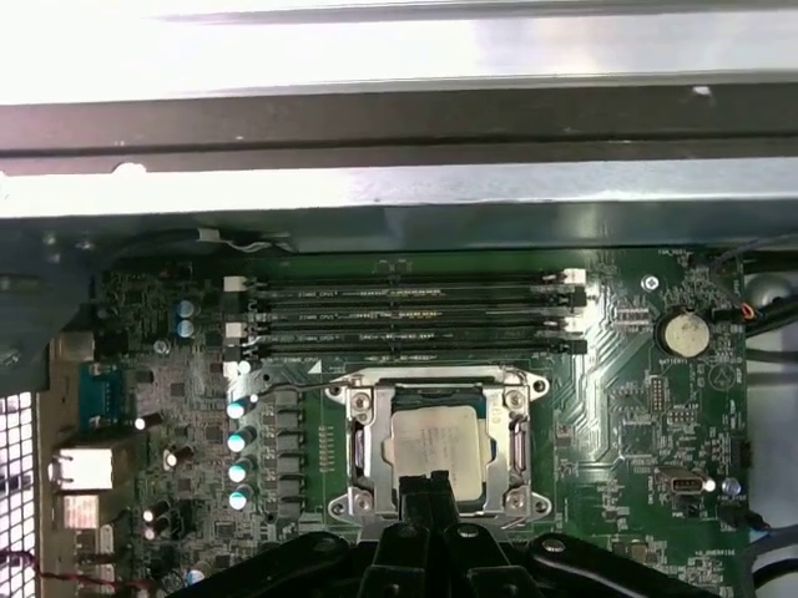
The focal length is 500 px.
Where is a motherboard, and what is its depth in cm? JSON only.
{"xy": [272, 385], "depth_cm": 22.9}
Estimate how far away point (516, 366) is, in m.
0.23
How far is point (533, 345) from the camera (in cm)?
22.6
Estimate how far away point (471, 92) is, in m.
0.08
